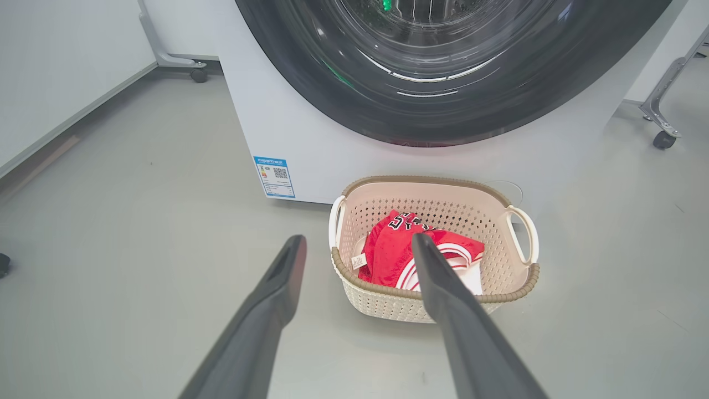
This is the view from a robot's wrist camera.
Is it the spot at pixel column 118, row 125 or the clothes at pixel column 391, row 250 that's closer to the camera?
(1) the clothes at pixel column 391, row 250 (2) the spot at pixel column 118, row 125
1
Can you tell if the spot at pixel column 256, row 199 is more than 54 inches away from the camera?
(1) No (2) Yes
1
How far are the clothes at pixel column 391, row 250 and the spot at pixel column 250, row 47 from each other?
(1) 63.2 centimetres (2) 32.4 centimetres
2
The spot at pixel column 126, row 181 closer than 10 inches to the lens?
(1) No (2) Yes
1
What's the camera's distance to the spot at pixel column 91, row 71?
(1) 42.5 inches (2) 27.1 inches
2
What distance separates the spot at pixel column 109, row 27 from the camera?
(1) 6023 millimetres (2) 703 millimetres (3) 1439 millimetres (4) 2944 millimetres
2
